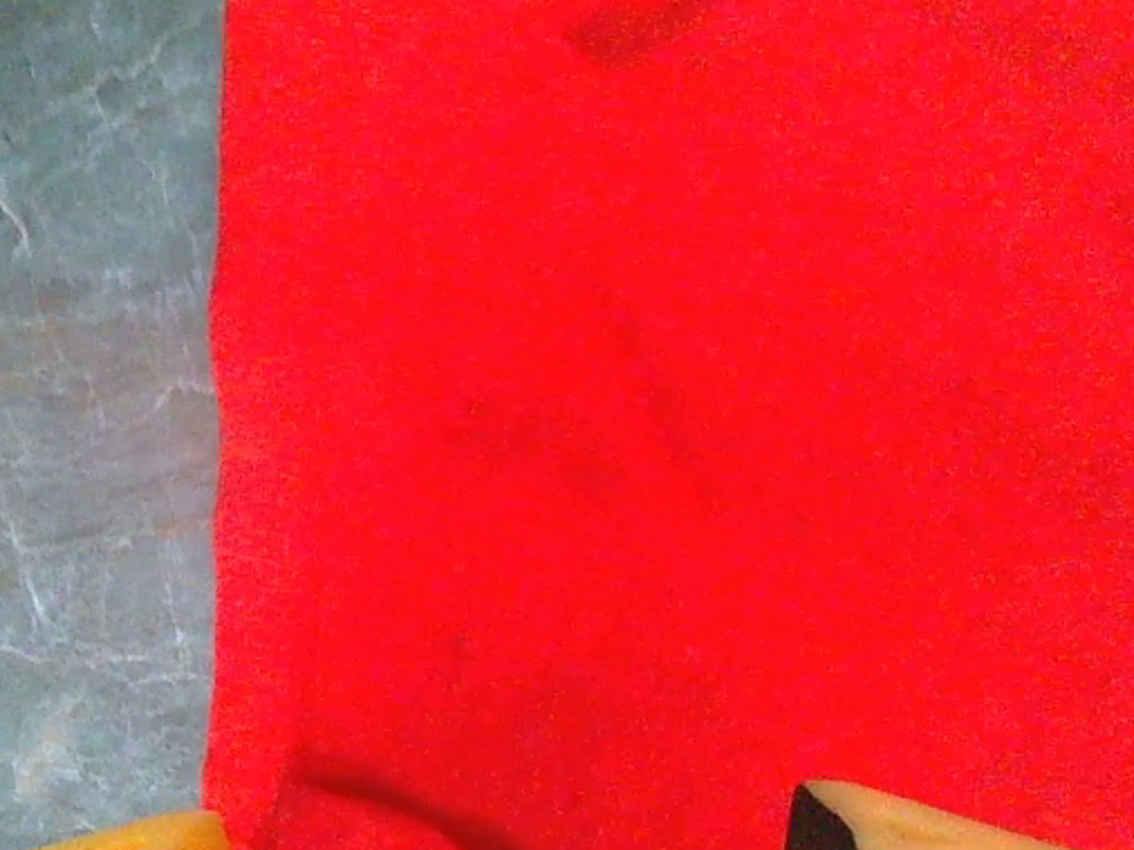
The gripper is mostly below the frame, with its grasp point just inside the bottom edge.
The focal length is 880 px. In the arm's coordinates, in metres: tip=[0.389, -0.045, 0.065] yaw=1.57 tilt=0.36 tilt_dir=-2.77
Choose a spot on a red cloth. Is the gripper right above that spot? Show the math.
Red cloth: pixel (720, 350)
Going straight down, the gripper lands at: (550, 681)
Error right in the image ≈ 0.027 m
Error up in the image ≈ 0.052 m
Image right, in the arm's axes = (cos(yaw), sin(yaw)) = (cos(1.57), sin(1.57)) = (0.001, 1.000)
Image up, in the arm's axes = (-sin(yaw), cos(yaw)) = (-1.000, 0.001)
Move = error right × image right + error up × image up = 0.027 × (0.001, 1.000) + 0.052 × (-1.000, 0.001) = (-0.052, 0.027) m
Goal = tip + move = (0.389, -0.045) + (-0.052, 0.027) = (0.337, -0.018) m
Length of the move = √((-0.052)² + 0.027²) = 0.059 m
Lined up (within 0.02 m)? 0.059 ≥ 0.02, so no
